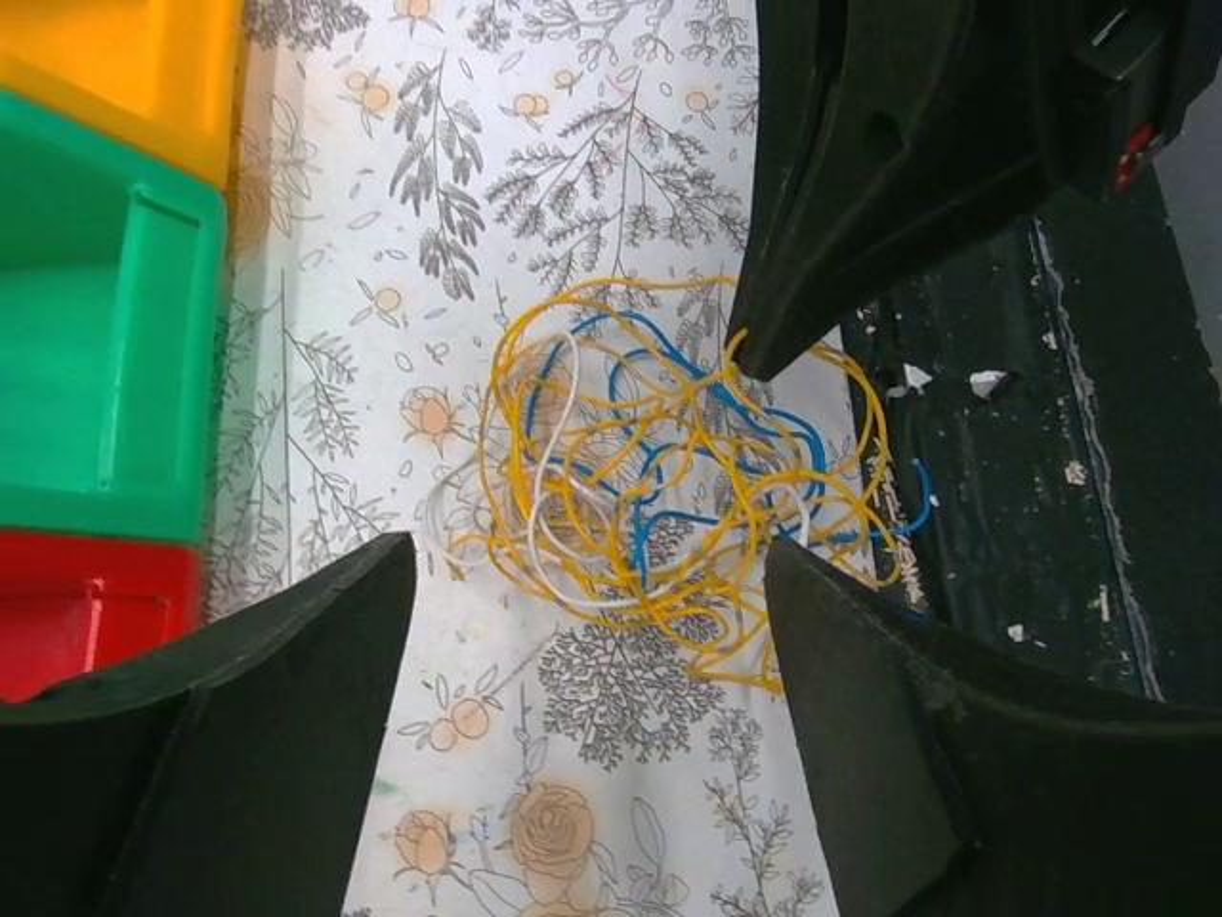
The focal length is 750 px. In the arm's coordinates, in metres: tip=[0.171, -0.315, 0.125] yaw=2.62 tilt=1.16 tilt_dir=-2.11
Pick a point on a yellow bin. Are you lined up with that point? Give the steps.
Yellow bin: pixel (138, 71)
Where the gripper would land if it went straight down: (581, 607)
Error right in the image ~ -0.148 m
Error up in the image ~ 0.167 m
Image right, in the arm's axes = (cos(yaw), sin(yaw)) = (cos(2.62), sin(2.62)) = (-0.867, 0.498)
Image up, in the arm's axes = (-sin(yaw), cos(yaw)) = (-0.498, -0.867)
Move = error right * image right + error up * image up = -0.148 * (-0.867, 0.498) + 0.167 * (-0.498, -0.867) = (0.045, -0.218) m
Target = tip + move = (0.171, -0.315) + (0.045, -0.218) = (0.216, -0.533) m
Distance to move = sqrt(0.045**2 + (-0.218)**2) = 0.223 m
Lined up (within 0.02 m)? 0.223 >= 0.02, so no
